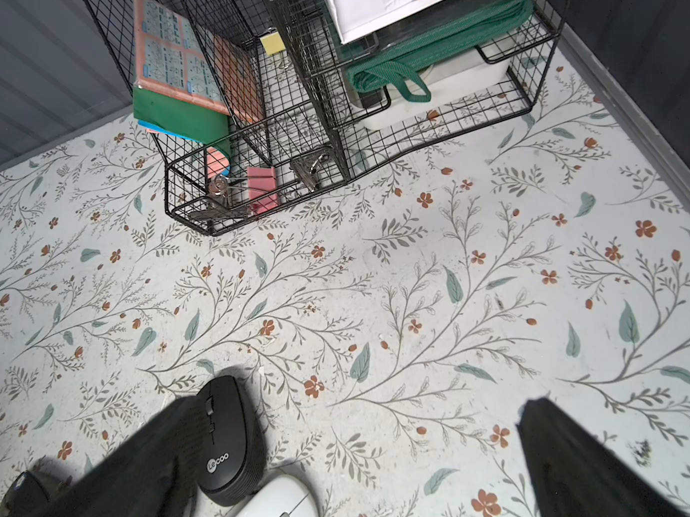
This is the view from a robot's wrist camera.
- If you read the photo like a line of Hebrew text, does the black mouse at pixel x=235, y=453 come after or before the middle?
= after
- If only the left half of the picture were kept, would the black mouse at pixel x=235, y=453 be cropped out?
= no
